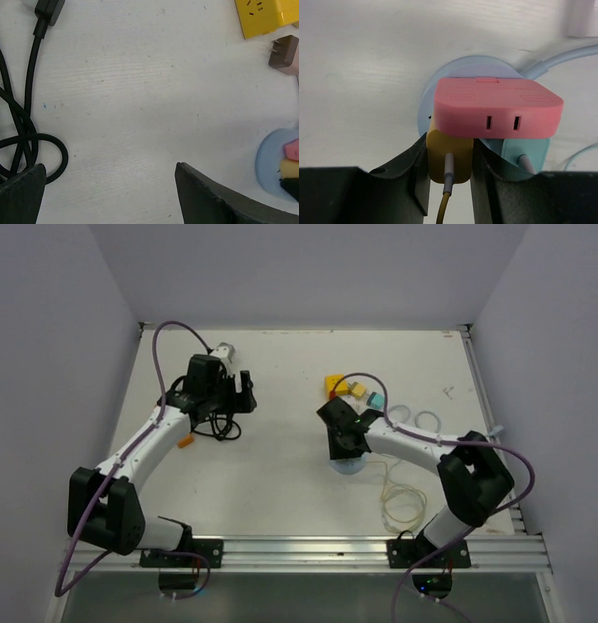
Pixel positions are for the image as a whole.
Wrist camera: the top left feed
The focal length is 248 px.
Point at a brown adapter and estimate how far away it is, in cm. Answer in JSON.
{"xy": [293, 53], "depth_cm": 32.4}
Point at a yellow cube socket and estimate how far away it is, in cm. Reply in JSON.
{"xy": [273, 2], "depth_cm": 27.6}
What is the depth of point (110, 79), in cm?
28.4
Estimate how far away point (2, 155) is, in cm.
25.6
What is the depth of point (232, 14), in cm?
32.4
